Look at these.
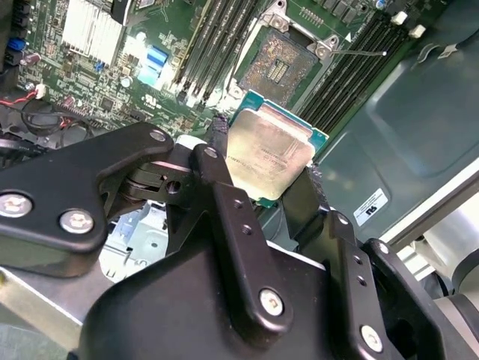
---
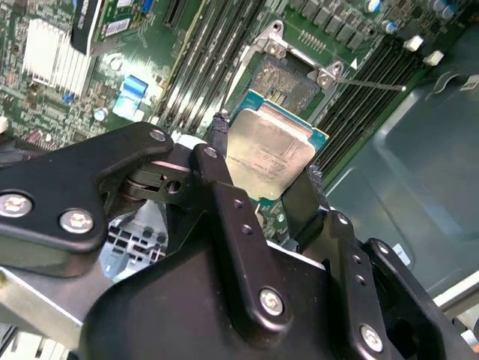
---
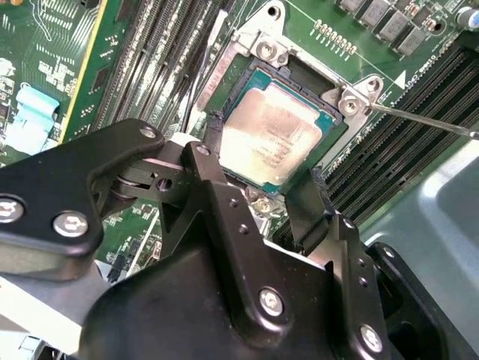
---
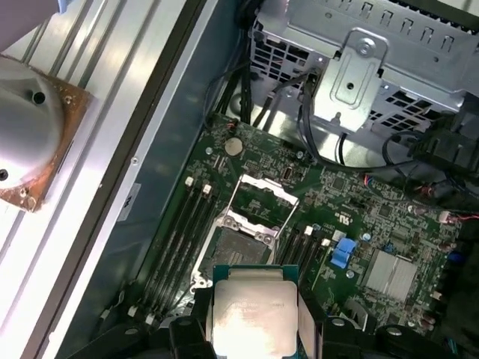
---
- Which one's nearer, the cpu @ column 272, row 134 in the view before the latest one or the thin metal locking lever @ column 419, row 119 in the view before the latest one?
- The thin metal locking lever.
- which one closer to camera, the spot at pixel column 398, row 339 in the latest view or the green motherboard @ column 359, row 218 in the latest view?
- The spot at pixel column 398, row 339 in the latest view.
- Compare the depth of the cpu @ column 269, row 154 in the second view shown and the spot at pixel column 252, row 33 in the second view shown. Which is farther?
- The spot at pixel column 252, row 33 in the second view shown.
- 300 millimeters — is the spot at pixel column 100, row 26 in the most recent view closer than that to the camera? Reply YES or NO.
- NO.
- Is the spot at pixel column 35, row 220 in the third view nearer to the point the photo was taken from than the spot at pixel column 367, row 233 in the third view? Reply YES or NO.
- YES.
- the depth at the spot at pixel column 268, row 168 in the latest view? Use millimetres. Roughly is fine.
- About 330 millimeters.
